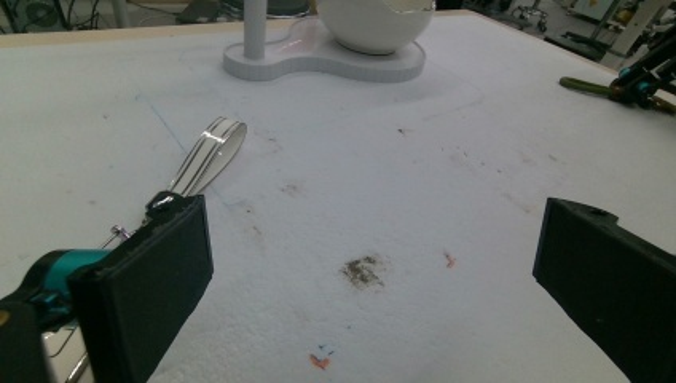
1. How far away does point [10, 195] sit from the point where this was shot? No need to be exact.
around 0.19 m
2. Could you tell me how far apart point [436, 351] and point [404, 227] really are? No need to be exact.
around 0.08 m
3. Estimate the distance from the camera to point [179, 27]. No need to be exact.
around 0.39 m
4. Please verify whether the lens is less than 0.12 m from point [436, 351]. (Y/N)
N
